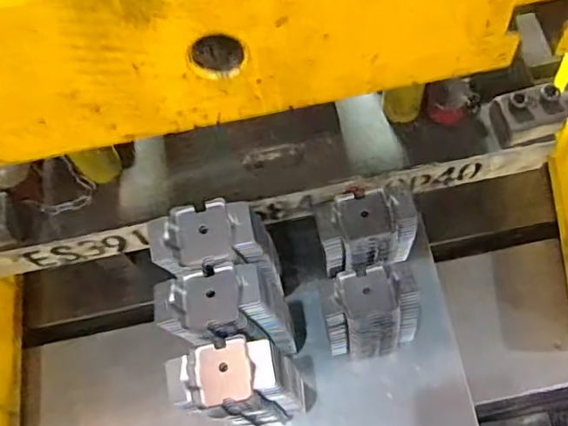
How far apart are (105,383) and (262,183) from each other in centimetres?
30.0

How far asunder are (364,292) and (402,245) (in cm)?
8.2

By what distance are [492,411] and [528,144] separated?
46.1cm

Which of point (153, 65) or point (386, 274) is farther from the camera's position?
point (386, 274)

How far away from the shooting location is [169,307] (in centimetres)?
46.7

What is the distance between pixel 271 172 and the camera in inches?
22.72

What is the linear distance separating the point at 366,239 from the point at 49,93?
0.33 meters

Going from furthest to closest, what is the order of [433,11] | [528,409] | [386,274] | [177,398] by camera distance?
[528,409] → [386,274] → [177,398] → [433,11]

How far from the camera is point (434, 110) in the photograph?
56.7 cm

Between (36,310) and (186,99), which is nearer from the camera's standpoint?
(186,99)

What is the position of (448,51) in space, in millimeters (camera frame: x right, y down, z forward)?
(78, -74, 273)

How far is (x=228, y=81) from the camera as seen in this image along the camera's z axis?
0.878ft

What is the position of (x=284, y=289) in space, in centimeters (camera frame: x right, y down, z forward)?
(0.1, 8.9, 63.7)

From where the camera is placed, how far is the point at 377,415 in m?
0.58

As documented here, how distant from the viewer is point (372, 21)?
0.25 metres

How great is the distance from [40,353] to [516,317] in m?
0.54

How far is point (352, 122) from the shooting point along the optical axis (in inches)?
23.27

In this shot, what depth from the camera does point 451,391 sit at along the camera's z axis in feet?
1.88

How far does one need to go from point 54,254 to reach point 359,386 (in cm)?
34.4

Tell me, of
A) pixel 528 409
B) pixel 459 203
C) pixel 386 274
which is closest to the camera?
pixel 386 274

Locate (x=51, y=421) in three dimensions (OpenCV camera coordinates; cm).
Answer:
(-25.7, 23.2, 61.6)

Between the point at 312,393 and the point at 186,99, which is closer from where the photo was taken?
the point at 186,99

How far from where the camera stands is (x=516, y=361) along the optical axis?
1.911 ft
